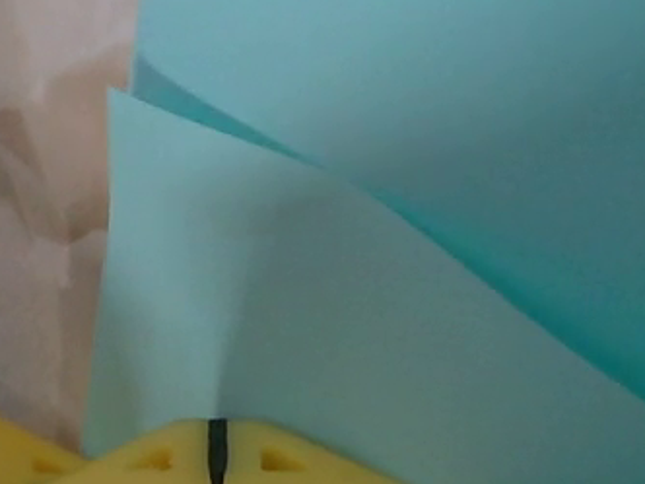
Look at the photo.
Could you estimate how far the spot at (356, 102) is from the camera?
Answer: Around 7.6 cm.
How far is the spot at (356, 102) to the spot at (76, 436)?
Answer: approx 7.7 cm
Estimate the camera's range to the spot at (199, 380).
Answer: The spot at (199, 380) sits about 10.0 cm away.
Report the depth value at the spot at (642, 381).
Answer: Estimated at 6.7 cm.
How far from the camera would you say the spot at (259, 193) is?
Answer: It's about 8.6 cm away.
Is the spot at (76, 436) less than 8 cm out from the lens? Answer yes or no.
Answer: no
